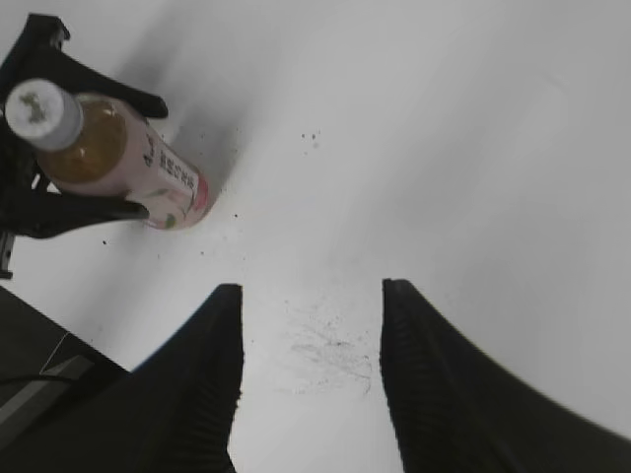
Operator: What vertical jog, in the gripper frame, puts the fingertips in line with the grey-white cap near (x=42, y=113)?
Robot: Up by 2.3 cm.
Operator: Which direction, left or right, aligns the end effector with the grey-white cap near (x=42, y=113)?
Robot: Left.
